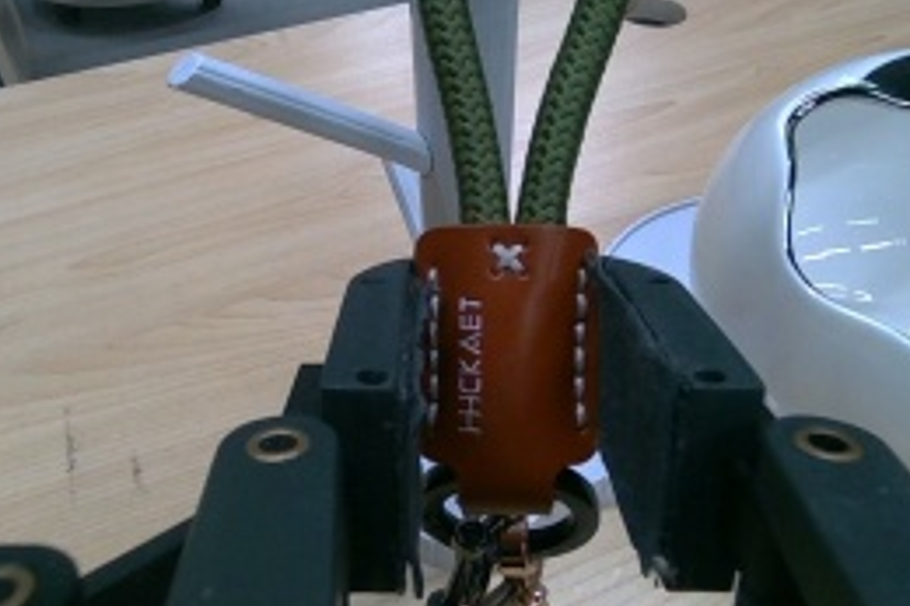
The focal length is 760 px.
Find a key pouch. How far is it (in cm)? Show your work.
Pixel: (509, 383)
Endpoints: (507, 225), (507, 513)
Apparent span = 513 - 225 = 288 px
True span: about 3.6 cm
Distance = focal length * true span / apparent span = 760 * 3.6 / 288 = 9.5 cm
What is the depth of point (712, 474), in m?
0.077
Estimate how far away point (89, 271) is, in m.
0.335
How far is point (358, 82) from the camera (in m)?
0.453
